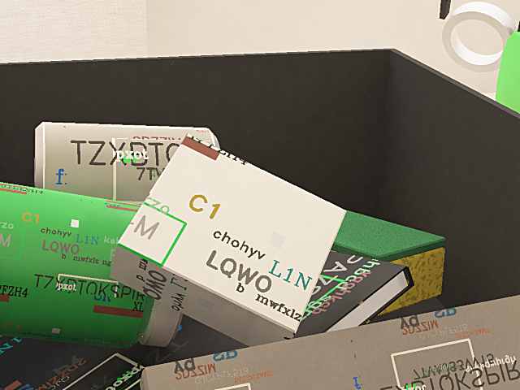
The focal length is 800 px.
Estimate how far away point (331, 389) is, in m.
0.203
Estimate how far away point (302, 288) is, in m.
0.344
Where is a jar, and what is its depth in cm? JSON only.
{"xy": [71, 272], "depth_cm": 35.7}
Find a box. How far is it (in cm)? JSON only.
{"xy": [227, 244], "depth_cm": 34.7}
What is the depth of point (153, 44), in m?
3.327
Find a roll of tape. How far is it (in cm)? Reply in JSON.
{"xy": [483, 15], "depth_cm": 108.9}
